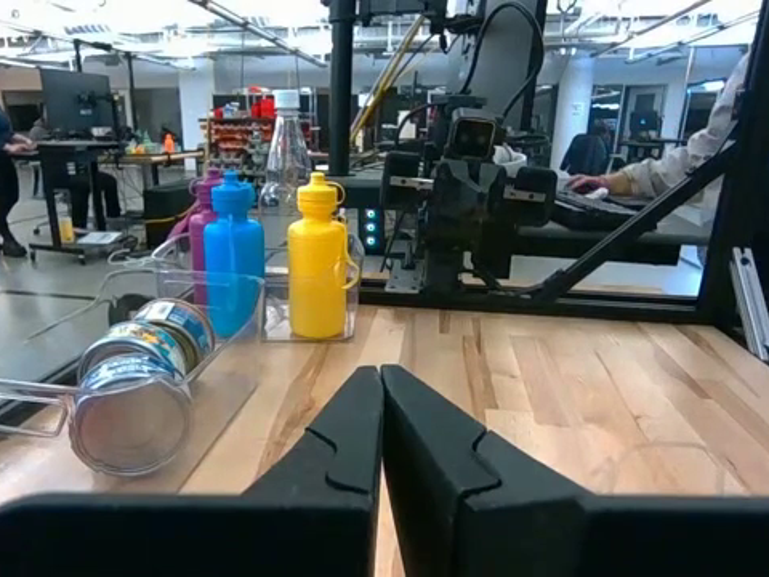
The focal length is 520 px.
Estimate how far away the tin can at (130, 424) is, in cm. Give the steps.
Physical size ≈ 8.9 cm
Opposite edges: (120, 474), (144, 355)
Apparent size = √((144 − 120)² + (474 − 355)²) = 121 px
Depth = focal length × physical size ÷ apparent size = 520 × 8.9 ÷ 121 = 38.2 cm
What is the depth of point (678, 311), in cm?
69.6
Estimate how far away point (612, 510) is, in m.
0.035
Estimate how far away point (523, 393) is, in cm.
51.4
